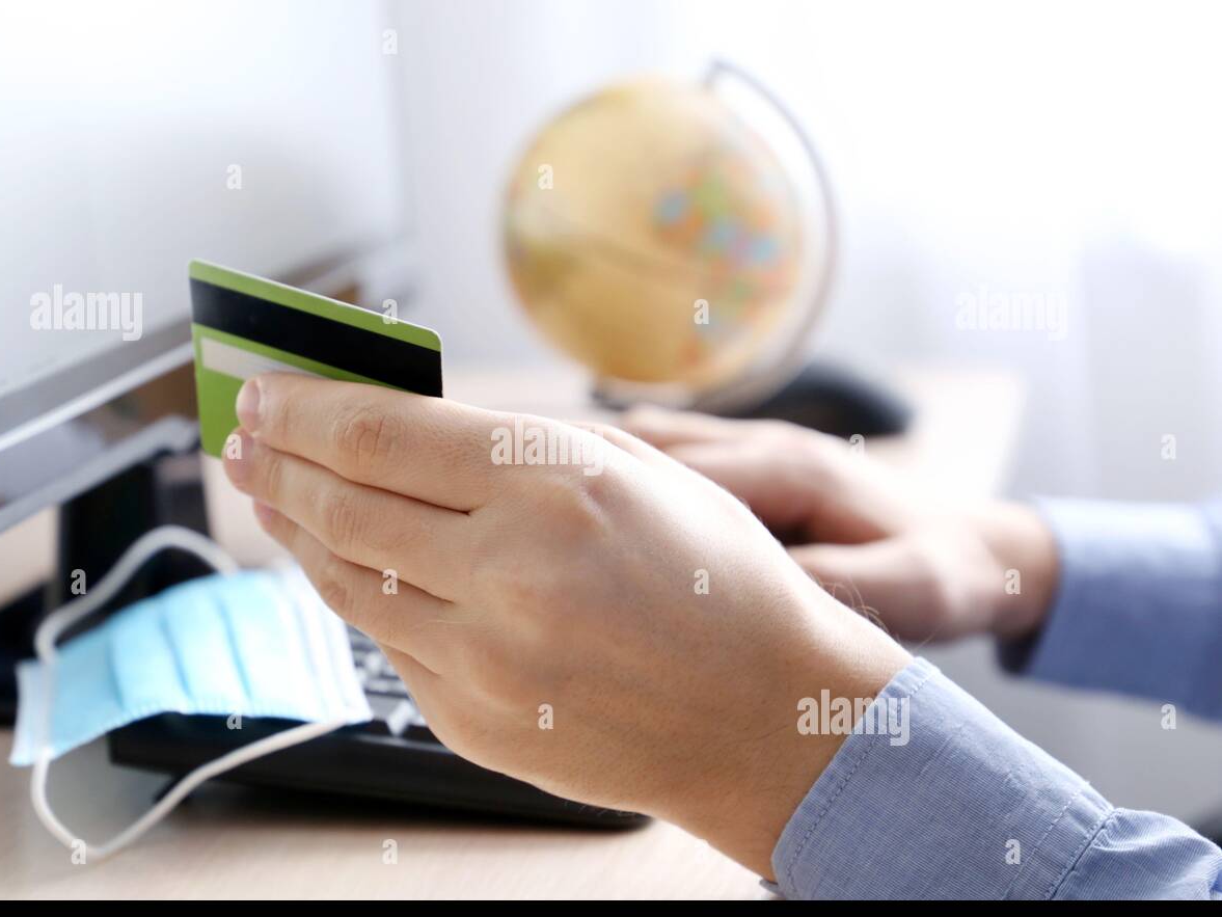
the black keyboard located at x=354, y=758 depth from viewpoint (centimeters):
77.7
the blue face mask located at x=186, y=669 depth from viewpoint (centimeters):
81.5
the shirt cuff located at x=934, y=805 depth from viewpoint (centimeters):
70.5
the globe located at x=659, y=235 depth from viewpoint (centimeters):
114.1
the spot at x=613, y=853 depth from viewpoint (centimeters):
76.6
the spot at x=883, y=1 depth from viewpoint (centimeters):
149.5
